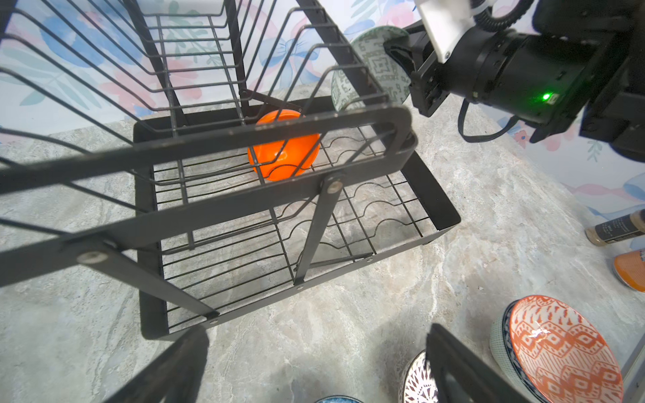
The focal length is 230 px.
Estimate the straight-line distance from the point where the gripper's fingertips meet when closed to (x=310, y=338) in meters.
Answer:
0.23

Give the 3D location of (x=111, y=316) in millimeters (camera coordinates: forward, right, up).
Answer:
(269, -246, -123)

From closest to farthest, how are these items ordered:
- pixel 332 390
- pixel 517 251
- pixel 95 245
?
pixel 95 245 < pixel 332 390 < pixel 517 251

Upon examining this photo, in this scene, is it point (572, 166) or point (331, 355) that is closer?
point (331, 355)

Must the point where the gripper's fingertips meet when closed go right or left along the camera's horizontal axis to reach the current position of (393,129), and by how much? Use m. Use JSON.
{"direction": "right", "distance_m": 0.034}

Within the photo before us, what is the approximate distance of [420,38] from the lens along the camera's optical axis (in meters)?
0.24

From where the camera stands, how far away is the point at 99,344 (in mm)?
256

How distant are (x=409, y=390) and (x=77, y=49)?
0.61 m

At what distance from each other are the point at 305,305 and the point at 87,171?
286 millimetres

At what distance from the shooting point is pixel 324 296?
31.9 cm

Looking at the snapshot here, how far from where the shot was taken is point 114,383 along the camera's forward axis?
0.796 feet

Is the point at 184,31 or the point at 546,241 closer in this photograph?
the point at 184,31

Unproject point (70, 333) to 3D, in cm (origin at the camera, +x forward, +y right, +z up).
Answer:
(25.6, -28.1, -13.5)

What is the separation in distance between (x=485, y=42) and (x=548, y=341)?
0.36 m

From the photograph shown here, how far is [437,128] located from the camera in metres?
0.54

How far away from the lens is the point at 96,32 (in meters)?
0.32

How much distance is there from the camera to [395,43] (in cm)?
28.0

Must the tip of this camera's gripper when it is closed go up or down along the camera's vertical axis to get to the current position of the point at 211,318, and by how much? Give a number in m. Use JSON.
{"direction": "down", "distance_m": 0.057}

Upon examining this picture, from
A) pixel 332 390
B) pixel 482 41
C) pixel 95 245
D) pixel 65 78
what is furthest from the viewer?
pixel 65 78

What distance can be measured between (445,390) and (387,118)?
0.319 feet

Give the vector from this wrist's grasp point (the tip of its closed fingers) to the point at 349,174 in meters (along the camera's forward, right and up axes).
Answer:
(0.018, 0.017, 0.066)

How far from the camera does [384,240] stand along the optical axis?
14.77 inches

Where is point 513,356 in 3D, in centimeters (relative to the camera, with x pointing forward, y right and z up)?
(25.9, 22.7, -16.2)

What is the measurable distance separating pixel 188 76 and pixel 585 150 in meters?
0.85

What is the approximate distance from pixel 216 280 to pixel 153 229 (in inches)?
9.66

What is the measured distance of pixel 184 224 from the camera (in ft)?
0.30

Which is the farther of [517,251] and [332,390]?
[517,251]
